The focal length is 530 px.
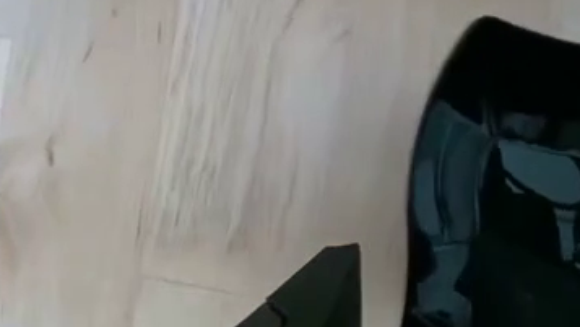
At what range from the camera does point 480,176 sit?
4.61 inches

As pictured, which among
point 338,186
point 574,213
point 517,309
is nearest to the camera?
point 517,309

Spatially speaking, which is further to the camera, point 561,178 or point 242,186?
point 242,186

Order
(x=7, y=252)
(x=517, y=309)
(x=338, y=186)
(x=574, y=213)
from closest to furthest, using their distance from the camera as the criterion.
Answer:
(x=517, y=309)
(x=574, y=213)
(x=338, y=186)
(x=7, y=252)

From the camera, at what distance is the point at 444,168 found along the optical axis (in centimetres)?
11.9

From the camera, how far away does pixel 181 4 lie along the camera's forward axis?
0.142m

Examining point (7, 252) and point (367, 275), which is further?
point (7, 252)

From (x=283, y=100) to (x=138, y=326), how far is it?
0.071m

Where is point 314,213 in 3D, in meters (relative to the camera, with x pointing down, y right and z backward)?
(0.013, 0.007, -0.134)

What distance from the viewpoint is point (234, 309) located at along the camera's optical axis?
13.9 cm

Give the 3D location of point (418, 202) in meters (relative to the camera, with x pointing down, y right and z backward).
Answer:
(0.009, 0.030, -0.121)

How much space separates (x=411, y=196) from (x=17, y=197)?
0.352ft

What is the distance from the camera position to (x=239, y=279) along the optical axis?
0.455 feet

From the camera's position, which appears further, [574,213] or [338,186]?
[338,186]

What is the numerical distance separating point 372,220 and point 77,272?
0.266 feet

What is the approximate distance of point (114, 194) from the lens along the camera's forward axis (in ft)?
0.481

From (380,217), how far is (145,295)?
6.6 cm

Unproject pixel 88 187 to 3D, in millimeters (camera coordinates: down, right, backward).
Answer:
(7, -53, -149)

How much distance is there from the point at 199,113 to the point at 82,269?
0.174ft

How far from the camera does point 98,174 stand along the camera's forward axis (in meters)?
0.148

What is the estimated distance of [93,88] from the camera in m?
0.148

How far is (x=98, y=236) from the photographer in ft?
0.486

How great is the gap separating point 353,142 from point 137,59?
0.061m
